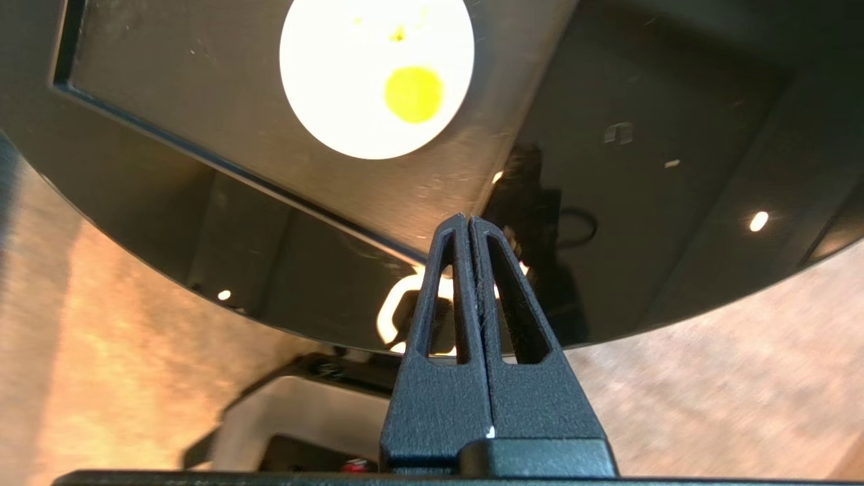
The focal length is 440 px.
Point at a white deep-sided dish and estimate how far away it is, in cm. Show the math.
Location: (361, 44)
Edges: (282, 79), (470, 79)
Apparent span = 470 - 282 = 188 px
Actual span ~ 12.2 cm
Distance from the camera = focal length * actual span / apparent span = 440 * 12.2 / 188 = 28.6 cm
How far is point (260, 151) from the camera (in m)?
0.326
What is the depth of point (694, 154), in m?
0.270
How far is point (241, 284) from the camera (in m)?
0.357
